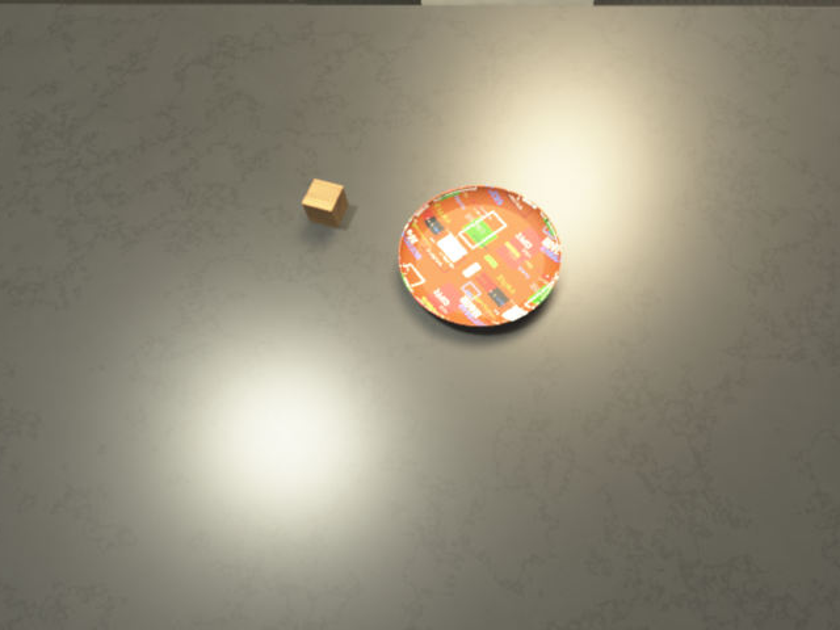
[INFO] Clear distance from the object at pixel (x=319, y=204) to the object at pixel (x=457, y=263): 7.8 cm
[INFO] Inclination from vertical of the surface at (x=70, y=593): 90 deg
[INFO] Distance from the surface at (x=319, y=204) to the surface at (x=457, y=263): 16.1 cm
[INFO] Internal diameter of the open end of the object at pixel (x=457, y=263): 17.1 cm
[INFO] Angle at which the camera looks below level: 64 deg
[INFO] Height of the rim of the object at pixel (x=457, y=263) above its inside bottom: 1.3 cm
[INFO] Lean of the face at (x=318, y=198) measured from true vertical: 89 deg
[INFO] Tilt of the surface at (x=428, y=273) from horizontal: 0 deg
